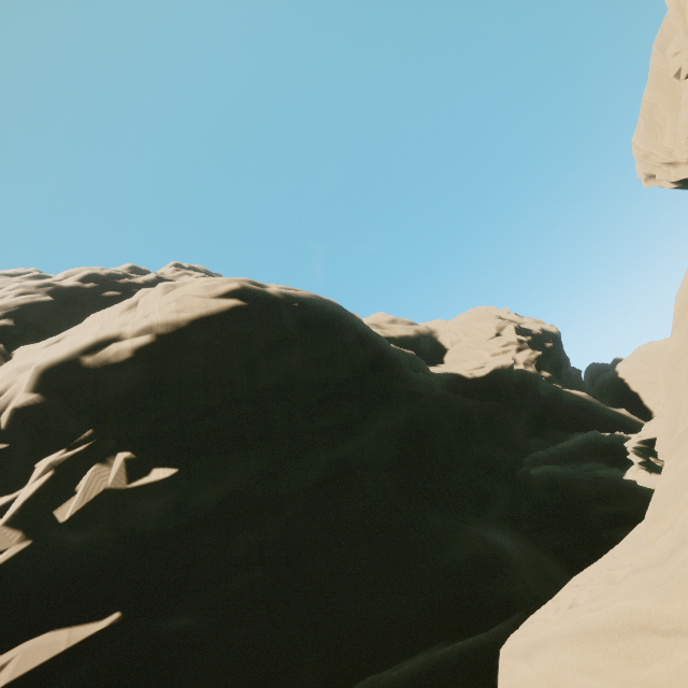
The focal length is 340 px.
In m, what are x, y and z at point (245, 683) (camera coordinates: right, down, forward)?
(-4.39, 15.14, 15.36)

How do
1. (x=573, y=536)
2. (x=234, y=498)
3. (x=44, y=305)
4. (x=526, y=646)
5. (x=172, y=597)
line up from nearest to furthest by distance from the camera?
1. (x=526, y=646)
2. (x=172, y=597)
3. (x=234, y=498)
4. (x=573, y=536)
5. (x=44, y=305)

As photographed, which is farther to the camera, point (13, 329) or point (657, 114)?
point (13, 329)

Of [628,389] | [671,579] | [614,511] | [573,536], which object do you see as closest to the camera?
[671,579]

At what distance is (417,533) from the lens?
22.3m

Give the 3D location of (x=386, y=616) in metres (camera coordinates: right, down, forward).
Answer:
(2.12, 13.58, 17.14)

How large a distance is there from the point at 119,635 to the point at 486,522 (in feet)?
77.4

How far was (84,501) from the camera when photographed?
17.4 meters

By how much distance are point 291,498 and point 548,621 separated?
17.4 m

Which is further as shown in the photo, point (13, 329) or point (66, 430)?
point (13, 329)

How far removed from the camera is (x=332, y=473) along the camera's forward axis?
24.9 meters

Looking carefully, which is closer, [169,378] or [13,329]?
[169,378]

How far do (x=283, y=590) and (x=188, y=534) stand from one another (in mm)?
5734

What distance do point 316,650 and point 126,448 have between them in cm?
1420

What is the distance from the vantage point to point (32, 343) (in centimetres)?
3656

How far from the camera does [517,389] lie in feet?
141

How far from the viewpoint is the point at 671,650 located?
374 centimetres

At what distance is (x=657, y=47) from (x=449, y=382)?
31459 mm

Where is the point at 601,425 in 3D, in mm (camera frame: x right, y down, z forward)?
(32276, 10175, 43125)

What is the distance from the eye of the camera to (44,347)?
31188mm

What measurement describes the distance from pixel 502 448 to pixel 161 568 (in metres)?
30.2

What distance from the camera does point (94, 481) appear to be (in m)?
18.0

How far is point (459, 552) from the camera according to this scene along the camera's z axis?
21.0 meters
